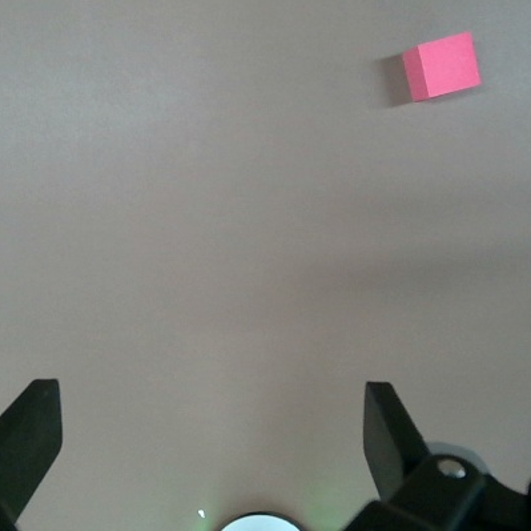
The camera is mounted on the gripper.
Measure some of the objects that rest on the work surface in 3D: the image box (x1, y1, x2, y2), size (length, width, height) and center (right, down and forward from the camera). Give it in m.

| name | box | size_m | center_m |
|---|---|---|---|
| pink cube | [402, 32, 480, 101] | [0.069, 0.060, 0.059] | [0.197, -0.225, 0.582] |

